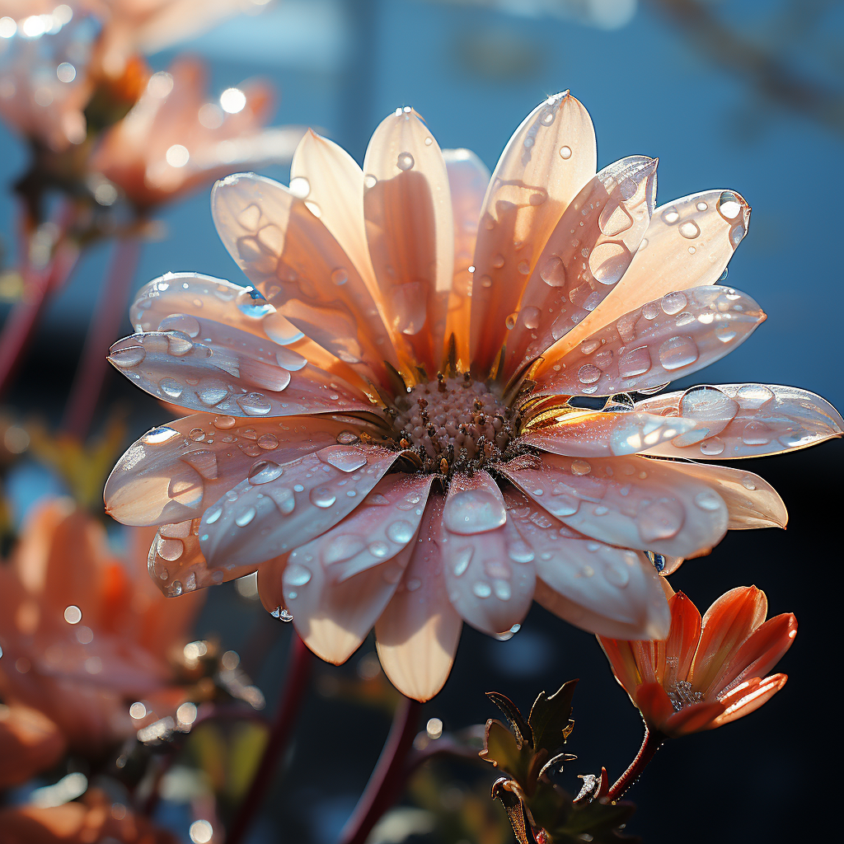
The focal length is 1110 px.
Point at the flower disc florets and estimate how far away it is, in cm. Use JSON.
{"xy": [455, 425], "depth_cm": 11.4}
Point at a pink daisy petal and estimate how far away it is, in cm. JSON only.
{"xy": [527, 213], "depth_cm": 9.9}
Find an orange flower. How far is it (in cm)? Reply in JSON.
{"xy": [704, 663], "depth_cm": 8.6}
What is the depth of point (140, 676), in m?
0.119
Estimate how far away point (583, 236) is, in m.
0.096
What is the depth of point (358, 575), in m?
0.085
